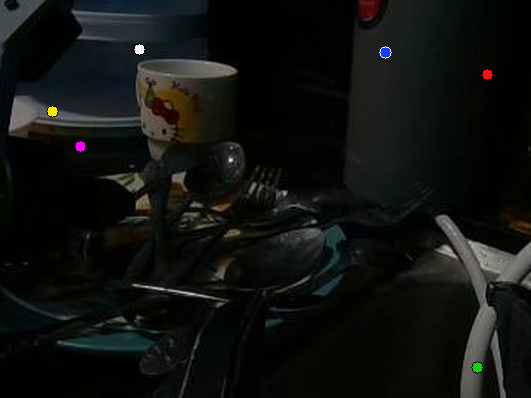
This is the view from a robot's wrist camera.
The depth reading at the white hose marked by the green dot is 293 mm.
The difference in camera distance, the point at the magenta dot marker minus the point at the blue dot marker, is 145 mm.
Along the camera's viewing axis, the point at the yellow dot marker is 611 mm out.
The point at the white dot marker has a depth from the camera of 592 mm.
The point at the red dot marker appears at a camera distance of 432 mm.
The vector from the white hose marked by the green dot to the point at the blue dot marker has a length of 242 mm.
